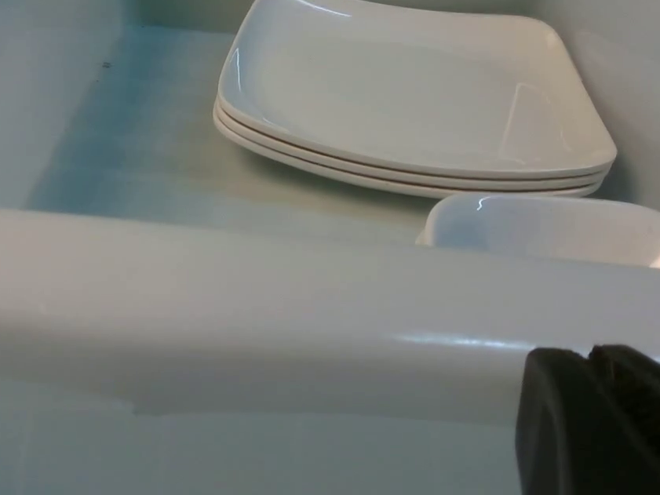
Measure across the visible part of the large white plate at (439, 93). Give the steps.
Physical size ≈ 23.9 cm
Opposite edges: (227, 61), (596, 112)
Size in pixels = √((596 − 227)² + (112 − 61)²) = 373 px
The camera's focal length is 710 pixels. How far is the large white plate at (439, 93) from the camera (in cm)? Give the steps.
Distance from the camera = focal length × physical size / size in pixels = 710 × 23.9 / 373 = 45.5 cm
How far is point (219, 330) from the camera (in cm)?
12.2
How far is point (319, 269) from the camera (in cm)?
13.1
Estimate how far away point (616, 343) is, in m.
0.122
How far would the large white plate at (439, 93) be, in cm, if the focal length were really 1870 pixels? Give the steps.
Distance from the camera = focal length × physical size / size in pixels = 1870 × 23.9 / 373 = 119.8 cm
